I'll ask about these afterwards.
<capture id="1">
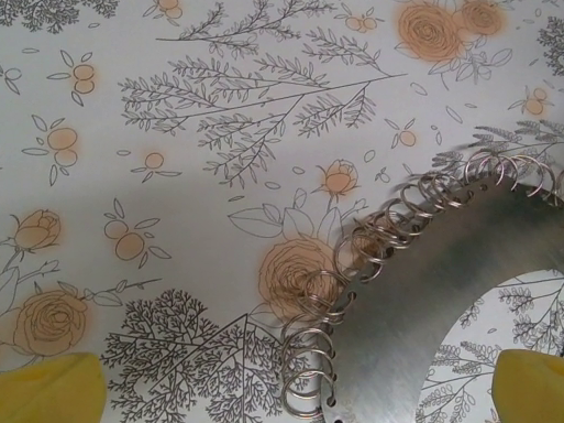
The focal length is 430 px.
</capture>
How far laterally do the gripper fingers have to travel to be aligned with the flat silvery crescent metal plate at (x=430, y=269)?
right 67 millimeters
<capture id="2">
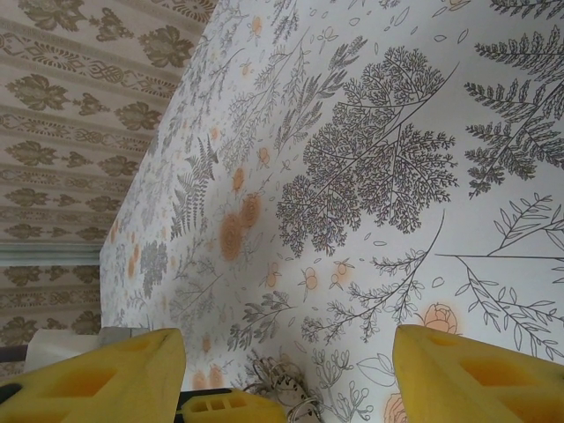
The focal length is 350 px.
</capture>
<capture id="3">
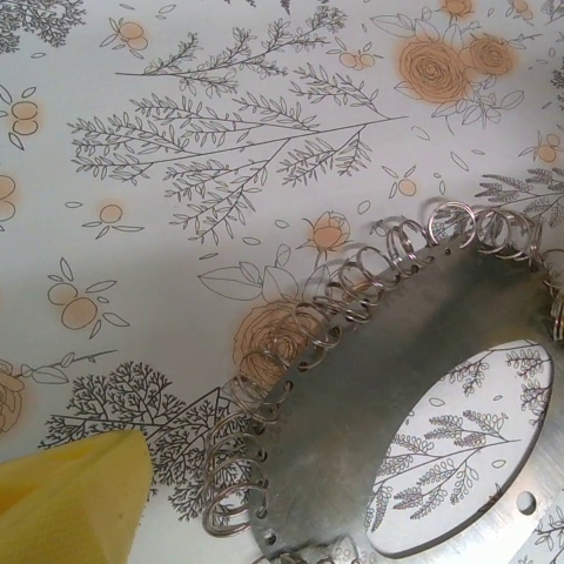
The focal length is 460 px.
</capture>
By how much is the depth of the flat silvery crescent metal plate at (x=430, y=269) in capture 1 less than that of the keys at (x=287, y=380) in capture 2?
37 millimeters
